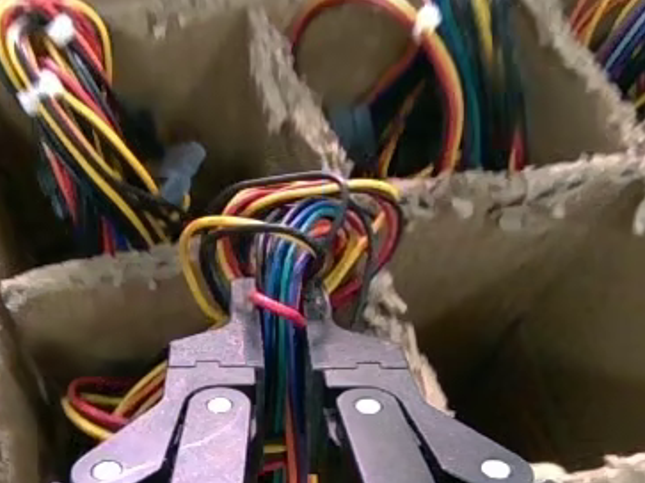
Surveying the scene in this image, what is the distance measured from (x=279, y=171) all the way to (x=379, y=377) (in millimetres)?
126

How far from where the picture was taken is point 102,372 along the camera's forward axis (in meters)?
0.21

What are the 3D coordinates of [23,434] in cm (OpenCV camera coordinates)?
(-6.9, 4.5, 17.0)

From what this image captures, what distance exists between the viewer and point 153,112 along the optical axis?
0.25m

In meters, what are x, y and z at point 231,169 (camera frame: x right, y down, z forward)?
(-0.033, -0.025, 0.275)

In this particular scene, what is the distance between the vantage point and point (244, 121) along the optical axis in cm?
26.3

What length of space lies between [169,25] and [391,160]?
0.09 metres

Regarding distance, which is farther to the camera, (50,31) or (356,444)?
(50,31)

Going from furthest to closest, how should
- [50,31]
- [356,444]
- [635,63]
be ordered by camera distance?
[635,63] > [50,31] > [356,444]

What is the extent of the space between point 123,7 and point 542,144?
0.14m

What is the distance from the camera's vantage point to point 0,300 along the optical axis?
18.5cm

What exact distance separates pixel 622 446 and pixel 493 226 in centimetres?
8.1

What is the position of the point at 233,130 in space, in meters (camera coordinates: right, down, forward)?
(-0.031, -0.037, 0.265)

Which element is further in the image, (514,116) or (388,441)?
(514,116)

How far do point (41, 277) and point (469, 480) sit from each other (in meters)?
0.12

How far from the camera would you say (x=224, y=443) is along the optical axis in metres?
0.10

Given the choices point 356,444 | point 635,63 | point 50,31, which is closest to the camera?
point 356,444

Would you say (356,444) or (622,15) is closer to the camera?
(356,444)

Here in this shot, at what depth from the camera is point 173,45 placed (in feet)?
0.79

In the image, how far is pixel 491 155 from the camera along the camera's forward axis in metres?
0.24

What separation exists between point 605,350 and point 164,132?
0.16m

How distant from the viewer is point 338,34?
0.851 ft

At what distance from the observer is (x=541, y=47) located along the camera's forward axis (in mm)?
259
